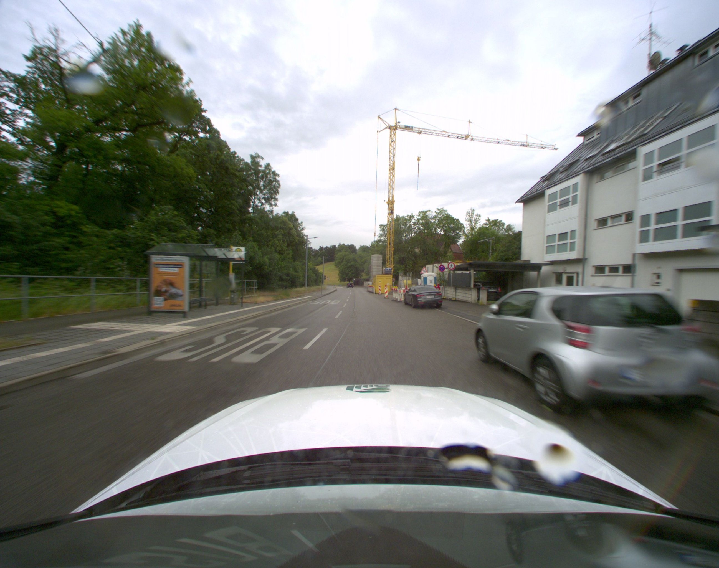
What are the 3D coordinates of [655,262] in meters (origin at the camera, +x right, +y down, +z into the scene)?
(13.79, -0.94, 12.76)

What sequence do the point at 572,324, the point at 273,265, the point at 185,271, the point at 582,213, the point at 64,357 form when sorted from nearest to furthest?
the point at 572,324 < the point at 64,357 < the point at 185,271 < the point at 582,213 < the point at 273,265

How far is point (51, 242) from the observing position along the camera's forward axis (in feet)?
45.5

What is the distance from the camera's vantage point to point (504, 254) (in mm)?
23517

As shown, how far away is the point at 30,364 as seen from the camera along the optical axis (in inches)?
174

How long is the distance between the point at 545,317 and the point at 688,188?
46.2 ft

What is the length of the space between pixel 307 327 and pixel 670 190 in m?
16.4

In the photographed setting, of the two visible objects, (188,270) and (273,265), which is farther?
(273,265)

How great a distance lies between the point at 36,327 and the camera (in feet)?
23.2

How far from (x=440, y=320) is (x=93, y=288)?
1507cm

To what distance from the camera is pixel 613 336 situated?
2.96m

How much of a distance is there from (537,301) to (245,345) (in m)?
6.22

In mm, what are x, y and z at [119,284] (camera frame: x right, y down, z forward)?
(-11914, 82, 13088)

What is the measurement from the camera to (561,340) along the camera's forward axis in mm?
3137

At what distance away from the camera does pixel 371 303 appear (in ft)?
67.5

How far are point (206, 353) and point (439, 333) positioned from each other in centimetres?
617

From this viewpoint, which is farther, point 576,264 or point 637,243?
point 576,264

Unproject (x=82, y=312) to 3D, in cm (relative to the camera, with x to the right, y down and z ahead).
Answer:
(-1026, 108, 979)

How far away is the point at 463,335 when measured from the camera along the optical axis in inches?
305

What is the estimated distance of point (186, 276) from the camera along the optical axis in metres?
9.84

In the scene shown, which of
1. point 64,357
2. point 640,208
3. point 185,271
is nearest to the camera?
point 64,357

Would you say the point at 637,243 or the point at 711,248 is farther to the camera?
the point at 637,243

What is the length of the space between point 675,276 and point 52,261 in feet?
99.2
